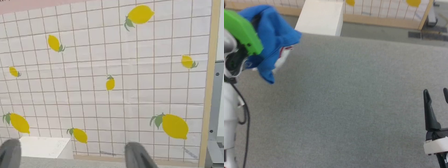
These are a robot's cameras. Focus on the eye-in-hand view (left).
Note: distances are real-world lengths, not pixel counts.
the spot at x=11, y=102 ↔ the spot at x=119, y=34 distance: 48.1 centimeters
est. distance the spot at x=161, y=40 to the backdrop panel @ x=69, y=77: 31.2 centimeters
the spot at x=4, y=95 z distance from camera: 97.2 centimeters
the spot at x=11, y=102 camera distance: 97.3 centimeters
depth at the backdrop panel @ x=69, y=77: 90.1 centimeters
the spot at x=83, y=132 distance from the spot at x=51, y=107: 14.9 centimeters
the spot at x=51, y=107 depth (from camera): 94.9 centimeters
